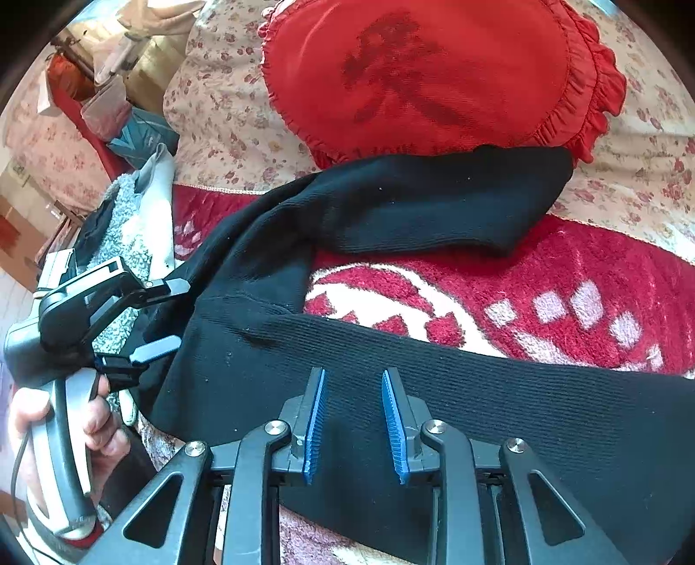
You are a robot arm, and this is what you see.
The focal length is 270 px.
Q: what is distance of the point at x=347, y=479 to the camera
A: around 11.6 centimetres
Q: what is distance of the point at x=435, y=114 to the camera
A: around 19.2 centimetres
Q: what is distance of the point at x=198, y=161 to the camera
A: around 46.8 centimetres
Q: what is distance of the point at x=234, y=113 to the camera
A: around 39.9 centimetres
Q: what is distance of the point at x=521, y=409 to the camera
A: around 9.8 centimetres
Q: what is distance of the point at x=388, y=248 to the camera
A: around 18.0 centimetres
